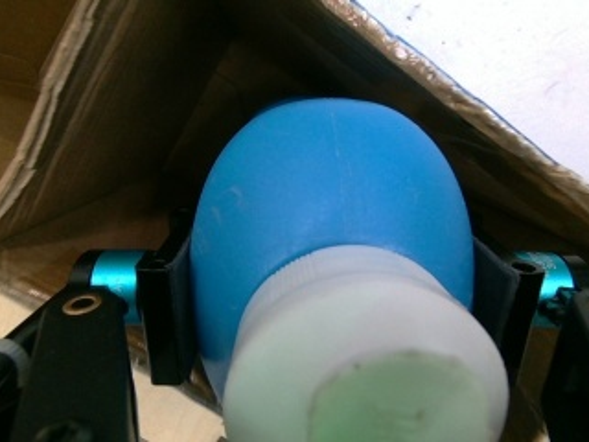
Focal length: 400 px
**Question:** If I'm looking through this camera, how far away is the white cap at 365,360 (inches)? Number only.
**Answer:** 2.0

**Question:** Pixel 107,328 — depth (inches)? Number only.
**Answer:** 2.5

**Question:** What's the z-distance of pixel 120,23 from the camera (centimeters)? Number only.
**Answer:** 9.2

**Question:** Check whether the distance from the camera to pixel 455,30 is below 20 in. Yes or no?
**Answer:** yes

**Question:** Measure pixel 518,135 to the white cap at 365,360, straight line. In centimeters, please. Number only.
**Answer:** 6.2

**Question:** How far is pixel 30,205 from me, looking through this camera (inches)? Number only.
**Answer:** 4.0

